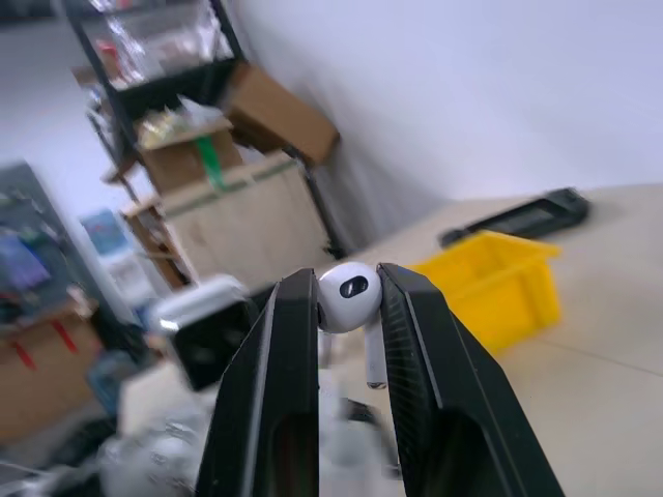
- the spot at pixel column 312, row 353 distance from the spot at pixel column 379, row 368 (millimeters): 36
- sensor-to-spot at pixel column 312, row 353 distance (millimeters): 67
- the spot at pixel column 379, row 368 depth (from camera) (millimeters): 97
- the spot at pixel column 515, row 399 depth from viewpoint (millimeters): 62
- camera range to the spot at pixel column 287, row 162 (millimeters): 1164
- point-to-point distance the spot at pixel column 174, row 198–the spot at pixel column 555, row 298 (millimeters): 914
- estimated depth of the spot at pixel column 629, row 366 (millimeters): 314
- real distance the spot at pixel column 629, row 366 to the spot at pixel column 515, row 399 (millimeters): 334
